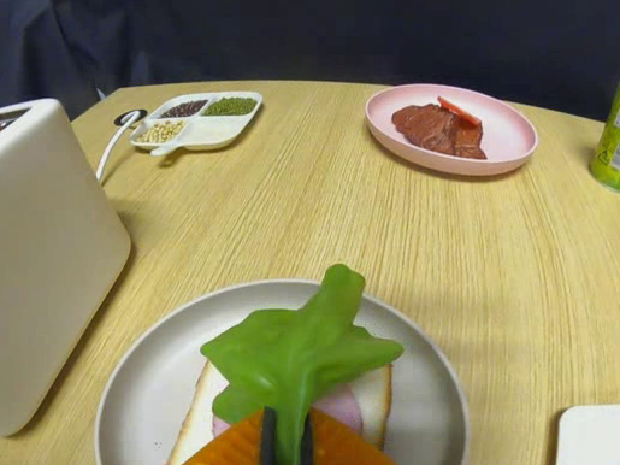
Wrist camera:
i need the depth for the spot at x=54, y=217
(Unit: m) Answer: around 0.201 meters
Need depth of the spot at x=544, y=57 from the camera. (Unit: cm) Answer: around 50.5 centimeters
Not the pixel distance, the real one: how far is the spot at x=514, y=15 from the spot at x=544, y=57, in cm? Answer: around 9.4 centimeters
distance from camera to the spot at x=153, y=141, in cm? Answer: around 44.5 centimeters
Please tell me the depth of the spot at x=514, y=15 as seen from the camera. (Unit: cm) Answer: around 47.2 centimeters
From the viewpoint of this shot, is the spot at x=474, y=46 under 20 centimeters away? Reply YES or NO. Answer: NO
